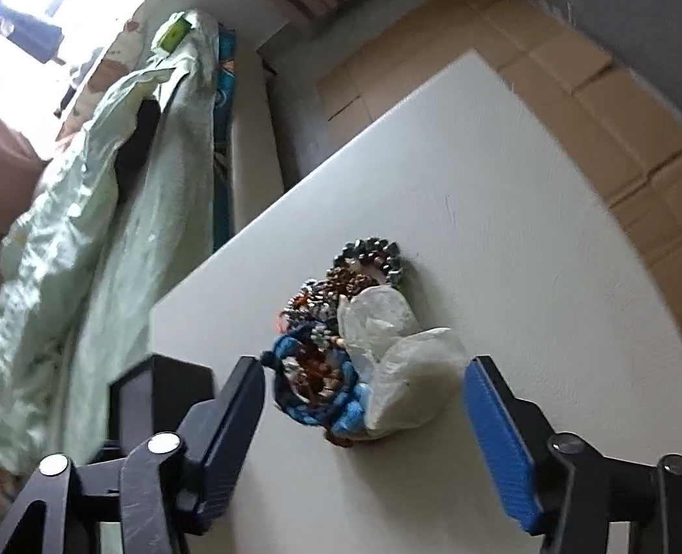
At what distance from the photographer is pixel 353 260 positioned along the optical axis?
0.820 feet

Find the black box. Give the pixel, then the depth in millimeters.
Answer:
[158, 387], 272 millimeters

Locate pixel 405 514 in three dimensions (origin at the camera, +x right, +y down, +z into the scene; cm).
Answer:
(3.1, 12.1, 17.6)

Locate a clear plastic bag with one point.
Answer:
(400, 367)

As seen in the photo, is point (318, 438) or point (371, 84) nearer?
point (318, 438)

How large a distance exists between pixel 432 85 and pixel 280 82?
1330 mm

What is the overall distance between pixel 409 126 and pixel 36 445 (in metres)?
1.010

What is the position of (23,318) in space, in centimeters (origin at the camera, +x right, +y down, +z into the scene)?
(-75.2, 10.5, 73.0)

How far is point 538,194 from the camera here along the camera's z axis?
18.3 centimetres

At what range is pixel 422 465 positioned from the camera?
0.182 meters

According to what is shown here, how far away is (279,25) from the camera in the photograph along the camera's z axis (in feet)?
4.617

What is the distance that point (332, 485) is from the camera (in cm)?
21.0

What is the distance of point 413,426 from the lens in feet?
0.584

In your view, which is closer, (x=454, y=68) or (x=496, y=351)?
(x=496, y=351)

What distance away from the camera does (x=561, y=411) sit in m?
0.147

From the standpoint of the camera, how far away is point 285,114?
128.7cm

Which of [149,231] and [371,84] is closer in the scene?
[149,231]

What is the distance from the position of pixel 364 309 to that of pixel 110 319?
0.506 metres

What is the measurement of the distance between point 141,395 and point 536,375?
0.306 meters
